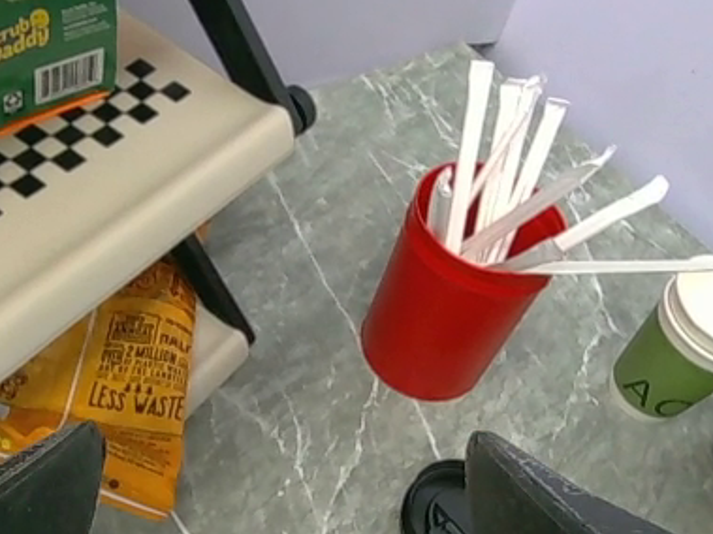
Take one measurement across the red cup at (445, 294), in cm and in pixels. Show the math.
Real size ≈ 9.9 cm
Edges: (391, 256), (505, 337)
Size in pixels = √((505 - 391)² + (337 - 256)²) = 140 px
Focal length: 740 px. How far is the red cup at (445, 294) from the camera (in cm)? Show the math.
Distance from the camera = focal length × real size / size in pixels = 740 × 9.9 / 140 = 52.3 cm
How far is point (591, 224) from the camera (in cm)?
45.9
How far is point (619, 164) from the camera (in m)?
0.836
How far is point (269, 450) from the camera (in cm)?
53.2
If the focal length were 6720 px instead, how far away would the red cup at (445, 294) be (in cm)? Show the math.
Distance from the camera = focal length × real size / size in pixels = 6720 × 9.9 / 140 = 475.2 cm
